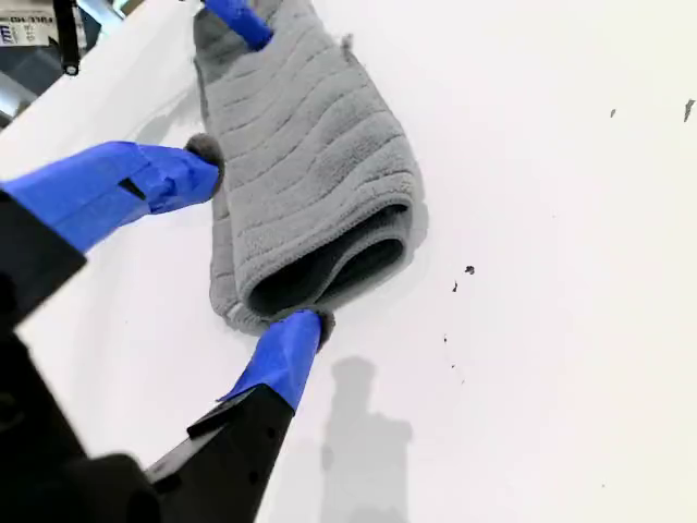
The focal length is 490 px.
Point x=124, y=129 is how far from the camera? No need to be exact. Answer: approx. 36 centimeters
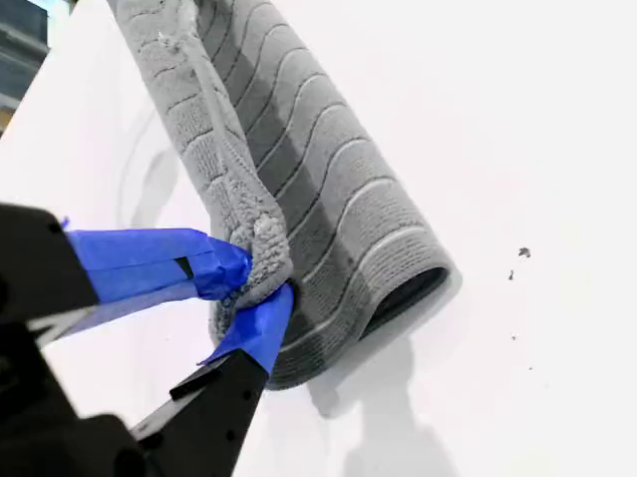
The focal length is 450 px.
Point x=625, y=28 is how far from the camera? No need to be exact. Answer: approx. 14 centimeters
